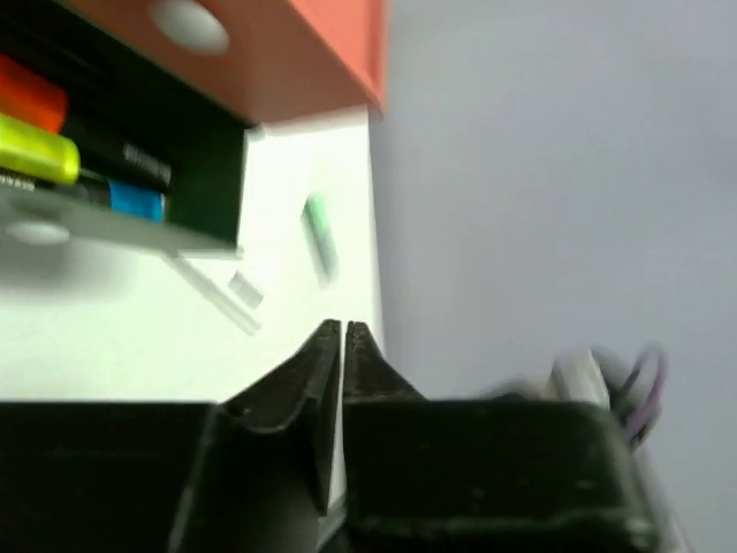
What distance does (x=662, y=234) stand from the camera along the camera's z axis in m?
0.63

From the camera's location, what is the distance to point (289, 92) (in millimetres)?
208

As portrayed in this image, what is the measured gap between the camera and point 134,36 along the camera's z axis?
167 millimetres

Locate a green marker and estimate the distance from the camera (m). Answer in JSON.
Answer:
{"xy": [321, 237], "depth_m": 0.577}

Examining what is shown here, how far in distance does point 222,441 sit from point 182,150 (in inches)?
10.64

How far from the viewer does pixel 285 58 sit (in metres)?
0.18

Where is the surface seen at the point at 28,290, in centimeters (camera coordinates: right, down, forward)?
(-20.5, 0.6, 27.7)

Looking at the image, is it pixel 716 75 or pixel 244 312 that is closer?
pixel 244 312

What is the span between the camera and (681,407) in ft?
2.08

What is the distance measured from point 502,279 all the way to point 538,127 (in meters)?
0.24

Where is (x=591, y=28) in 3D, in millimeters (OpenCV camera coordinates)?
(333, -364, 644)

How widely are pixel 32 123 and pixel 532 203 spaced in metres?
0.65

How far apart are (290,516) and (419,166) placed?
0.75m

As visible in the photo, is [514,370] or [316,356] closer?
[316,356]

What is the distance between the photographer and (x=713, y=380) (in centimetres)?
61.6

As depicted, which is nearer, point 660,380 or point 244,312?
point 244,312

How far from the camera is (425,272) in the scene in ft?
2.56

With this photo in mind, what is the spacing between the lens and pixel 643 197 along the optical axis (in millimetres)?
634
